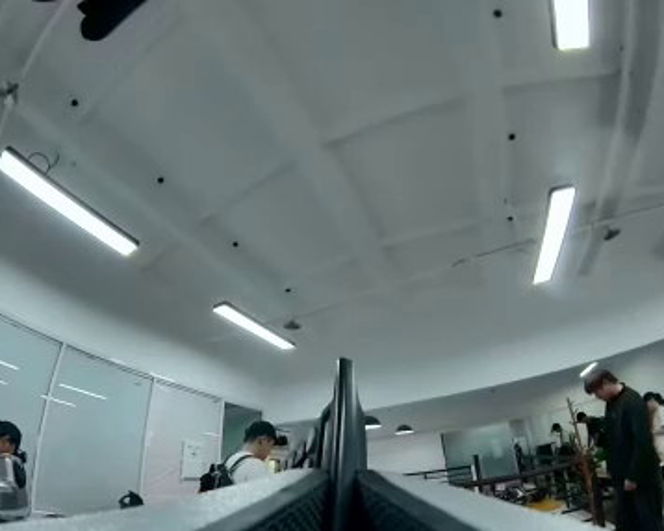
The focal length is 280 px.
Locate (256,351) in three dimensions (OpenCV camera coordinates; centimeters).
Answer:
(-126.7, 139.9, 439.8)

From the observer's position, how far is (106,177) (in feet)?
7.576

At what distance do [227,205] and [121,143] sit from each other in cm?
112.9

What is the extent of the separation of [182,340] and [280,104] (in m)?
2.937

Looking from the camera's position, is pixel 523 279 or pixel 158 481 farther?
pixel 523 279

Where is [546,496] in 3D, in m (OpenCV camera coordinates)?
(2.060, 2.076, 1.620)

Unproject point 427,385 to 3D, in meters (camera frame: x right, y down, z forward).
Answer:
(1.325, 1.614, 3.449)

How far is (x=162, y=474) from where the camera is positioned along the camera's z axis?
2.222 meters

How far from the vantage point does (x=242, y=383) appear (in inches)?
152.11

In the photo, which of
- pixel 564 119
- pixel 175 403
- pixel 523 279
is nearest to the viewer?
pixel 564 119

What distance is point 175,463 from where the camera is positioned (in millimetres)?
2414

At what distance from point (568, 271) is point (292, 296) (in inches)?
157.74

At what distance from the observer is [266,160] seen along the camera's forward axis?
8.047 feet

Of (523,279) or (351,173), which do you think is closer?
(351,173)

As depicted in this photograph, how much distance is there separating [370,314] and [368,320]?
16.4cm

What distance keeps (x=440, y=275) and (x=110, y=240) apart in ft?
11.880

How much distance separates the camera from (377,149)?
2.402 m

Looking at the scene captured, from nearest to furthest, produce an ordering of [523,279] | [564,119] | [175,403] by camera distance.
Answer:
[564,119] → [175,403] → [523,279]

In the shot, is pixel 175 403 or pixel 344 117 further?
pixel 175 403

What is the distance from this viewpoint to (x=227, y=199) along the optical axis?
107.38 inches

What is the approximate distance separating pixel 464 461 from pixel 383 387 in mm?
4635

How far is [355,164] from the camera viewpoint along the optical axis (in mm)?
2513

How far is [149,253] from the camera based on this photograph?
304.2 centimetres
